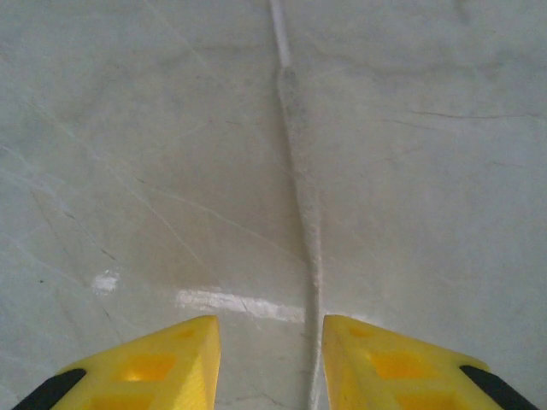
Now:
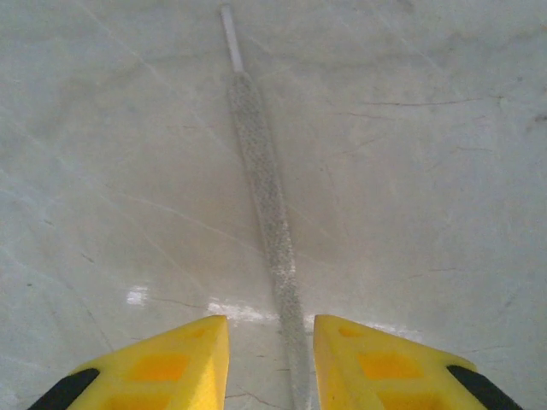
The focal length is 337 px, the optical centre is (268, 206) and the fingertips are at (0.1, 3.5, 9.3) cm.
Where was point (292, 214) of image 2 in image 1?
[328, 219]
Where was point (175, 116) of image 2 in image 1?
[219, 110]
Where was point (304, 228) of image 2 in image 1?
[338, 233]
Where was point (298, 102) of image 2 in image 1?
[347, 105]
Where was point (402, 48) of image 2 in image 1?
[454, 59]
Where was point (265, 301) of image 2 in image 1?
[291, 304]
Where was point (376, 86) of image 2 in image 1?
[424, 96]
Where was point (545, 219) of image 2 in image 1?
out of view
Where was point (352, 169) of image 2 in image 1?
[391, 177]
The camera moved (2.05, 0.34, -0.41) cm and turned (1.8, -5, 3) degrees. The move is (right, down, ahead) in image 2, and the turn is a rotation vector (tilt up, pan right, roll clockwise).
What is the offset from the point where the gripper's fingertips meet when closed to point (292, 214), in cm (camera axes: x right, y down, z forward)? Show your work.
In image 1: (328, 219)
Lens distortion: small
Corrected for the turn = (328, 219) rotated by (-1.8, 5, -3) degrees = (360, 226)
Parallax in x = 360 - 292 = 68 px
Pixels from centre = 360 - 268 = 92 px
Depth = (focal length * move right - pixels from centre * move ahead) / parallax = (337 * 2.05 - 92 * (-0.41)) / 68 = (690.85 - (-37.72)) / 68 = 728.57 / 68 = 10.7 cm
Right of the camera = (x - centre x) * depth / focal length = (292 - 268) * 10.7 / 337 = 0.8 cm
Down from the camera = (y - centre y) * depth / focal length = (214 - 206) * 10.7 / 337 = 0.3 cm
From the fingertips = (right, down, depth) - fingertips = (0.8, 0.3, 10.7) - (0.1, 3.5, 9.3) = (0.7, -3.2, 1.4) cm
Between the fingers? no
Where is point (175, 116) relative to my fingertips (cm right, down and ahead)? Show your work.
In image 1: (219, 110)
Lens distortion: small
Corrected for the turn = (219, 110) rotated by (-1.8, 5, -3) degrees = (244, 124)
Parallax in x = 244 - 175 = 69 px
Pixels from centre = 244 - 268 = -24 px
Depth = (focal length * move right - pixels from centre * move ahead) / parallax = (337 * 2.05 - (-24) * (-0.41)) / 69 = (690.85 - 9.84) / 69 = 681.01 / 69 = 9.9 cm
Right of the camera = (x - centre x) * depth / focal length = (175 - 268) * 9.9 / 337 = -2.7 cm
Down from the camera = (y - centre y) * depth / focal length = (116 - 206) * 9.9 / 337 = -2.6 cm
From the fingertips = (right, down, depth) - fingertips = (-2.7, -2.6, 9.9) - (0.1, 3.5, 9.3) = (-2.8, -6.1, 0.6) cm
Between the fingers? no
